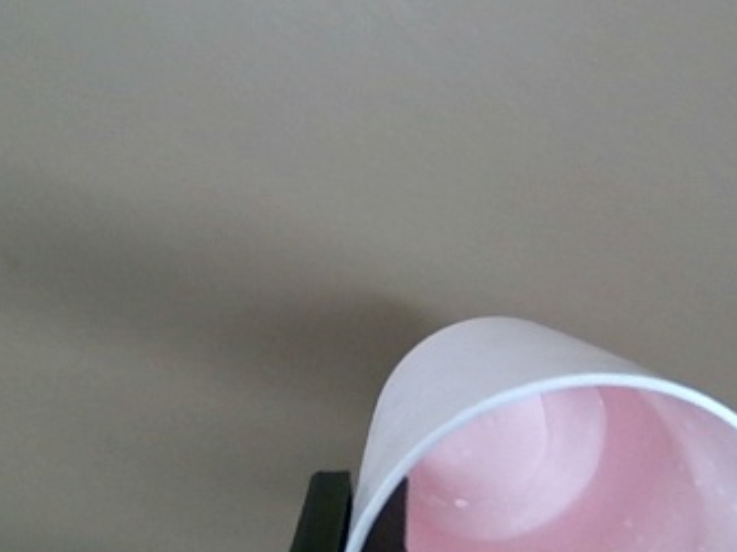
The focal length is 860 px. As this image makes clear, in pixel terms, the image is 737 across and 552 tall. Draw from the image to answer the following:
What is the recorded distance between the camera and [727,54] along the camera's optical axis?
32.5 cm

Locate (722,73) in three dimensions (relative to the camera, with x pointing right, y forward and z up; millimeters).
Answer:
(141, 327, 80)

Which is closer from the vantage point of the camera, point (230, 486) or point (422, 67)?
point (422, 67)

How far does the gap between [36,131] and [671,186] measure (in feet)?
0.805

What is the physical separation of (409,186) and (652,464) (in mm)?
167

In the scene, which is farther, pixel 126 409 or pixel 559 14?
pixel 126 409

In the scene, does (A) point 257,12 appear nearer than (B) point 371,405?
Yes

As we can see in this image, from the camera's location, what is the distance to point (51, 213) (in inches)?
12.72

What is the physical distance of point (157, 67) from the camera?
313 mm

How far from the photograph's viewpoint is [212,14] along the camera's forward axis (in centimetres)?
31.0

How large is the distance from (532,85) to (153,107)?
0.144m

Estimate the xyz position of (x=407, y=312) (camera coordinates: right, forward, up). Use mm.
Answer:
(16, 342, -14)

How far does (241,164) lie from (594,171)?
0.452ft

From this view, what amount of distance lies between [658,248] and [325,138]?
142mm

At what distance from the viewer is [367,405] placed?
0.350 m

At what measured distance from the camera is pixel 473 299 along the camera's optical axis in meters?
0.342

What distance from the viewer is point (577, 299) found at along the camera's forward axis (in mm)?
345

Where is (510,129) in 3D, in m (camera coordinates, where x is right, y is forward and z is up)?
(0.055, 0.327, 0.057)

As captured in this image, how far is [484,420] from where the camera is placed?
21.8 centimetres

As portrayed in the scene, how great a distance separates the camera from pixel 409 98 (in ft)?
1.056

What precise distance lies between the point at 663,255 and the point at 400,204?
11.0 cm
